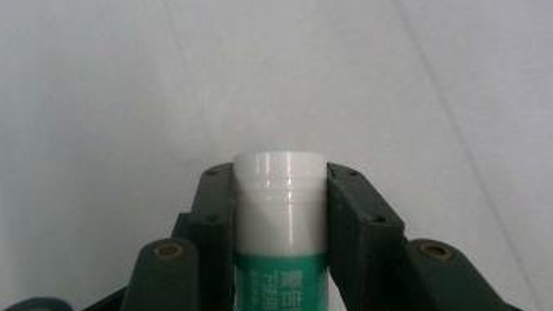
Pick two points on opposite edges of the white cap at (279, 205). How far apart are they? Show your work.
Actual size ≈ 2.6 cm
Edges: (279, 151), (279, 255)
Size in the image = 255 − 151 = 104 px
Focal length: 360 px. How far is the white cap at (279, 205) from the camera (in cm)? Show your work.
Distance = focal length × actual size / size in the image = 360 × 2.6 / 104 = 9.0 cm
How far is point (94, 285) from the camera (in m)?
0.130
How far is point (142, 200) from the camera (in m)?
0.135
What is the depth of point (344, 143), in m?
0.139
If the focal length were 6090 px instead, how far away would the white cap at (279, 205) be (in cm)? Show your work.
Distance = focal length × actual size / size in the image = 6090 × 2.6 / 104 = 152.2 cm
